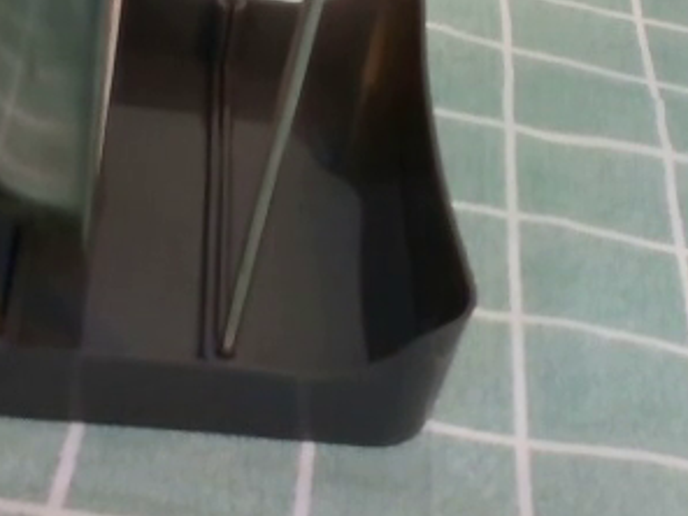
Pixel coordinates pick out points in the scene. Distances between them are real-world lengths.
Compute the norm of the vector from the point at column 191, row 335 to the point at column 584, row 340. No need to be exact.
Around 0.13 m.
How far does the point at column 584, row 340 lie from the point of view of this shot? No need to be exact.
Around 0.47 m.
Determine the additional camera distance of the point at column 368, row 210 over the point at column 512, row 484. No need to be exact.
Around 0.08 m.
